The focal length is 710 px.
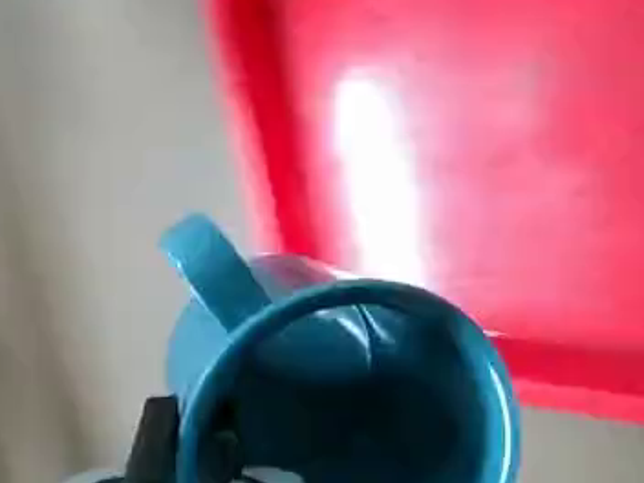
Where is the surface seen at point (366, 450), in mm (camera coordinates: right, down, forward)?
(10, 50, 176)

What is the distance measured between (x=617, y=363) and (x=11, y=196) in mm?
500

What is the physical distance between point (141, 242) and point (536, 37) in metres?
0.327

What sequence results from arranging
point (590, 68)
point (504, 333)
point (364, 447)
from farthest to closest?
point (504, 333) > point (590, 68) > point (364, 447)

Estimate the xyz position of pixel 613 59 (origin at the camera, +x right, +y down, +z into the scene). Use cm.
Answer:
(12.7, -8.0, 32.0)

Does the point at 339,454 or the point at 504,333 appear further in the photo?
the point at 504,333

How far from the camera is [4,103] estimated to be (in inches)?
22.54

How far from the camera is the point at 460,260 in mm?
398

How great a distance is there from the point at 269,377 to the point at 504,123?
0.717ft

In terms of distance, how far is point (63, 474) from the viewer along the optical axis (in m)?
0.736

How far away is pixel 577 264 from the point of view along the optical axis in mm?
364

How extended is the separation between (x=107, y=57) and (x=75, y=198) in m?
0.132

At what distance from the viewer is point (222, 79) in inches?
17.30

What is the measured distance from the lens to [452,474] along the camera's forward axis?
16.0cm

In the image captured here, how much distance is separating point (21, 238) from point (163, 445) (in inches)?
22.15

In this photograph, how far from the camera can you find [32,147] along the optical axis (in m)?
0.572

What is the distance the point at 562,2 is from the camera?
1.055ft

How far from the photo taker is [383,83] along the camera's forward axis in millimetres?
382

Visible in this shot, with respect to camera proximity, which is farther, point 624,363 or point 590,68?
point 624,363

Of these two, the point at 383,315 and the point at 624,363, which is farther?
the point at 624,363

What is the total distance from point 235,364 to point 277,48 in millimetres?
306

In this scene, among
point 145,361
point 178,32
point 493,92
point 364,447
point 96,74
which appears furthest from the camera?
point 145,361

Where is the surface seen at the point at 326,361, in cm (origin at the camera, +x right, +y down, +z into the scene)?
(0.1, 3.1, 18.9)
